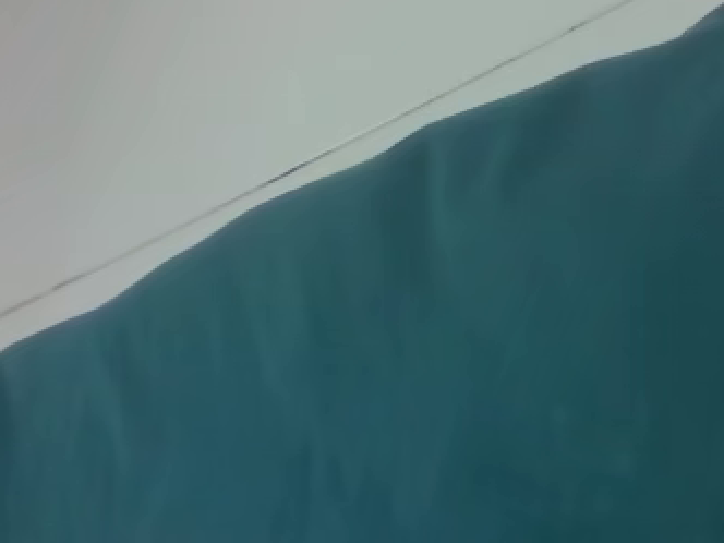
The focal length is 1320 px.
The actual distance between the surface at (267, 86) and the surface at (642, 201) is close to 229 mm.
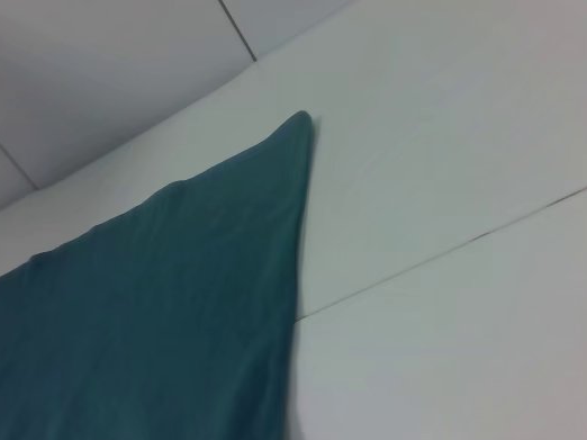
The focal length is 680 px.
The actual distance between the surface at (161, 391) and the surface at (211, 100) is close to 601 mm.
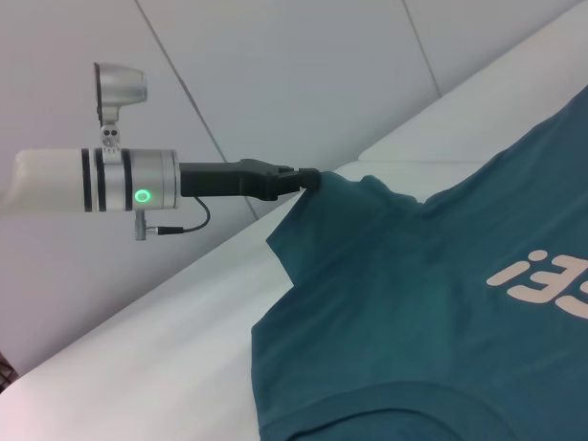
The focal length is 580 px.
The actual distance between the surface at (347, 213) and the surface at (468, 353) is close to 270 mm.
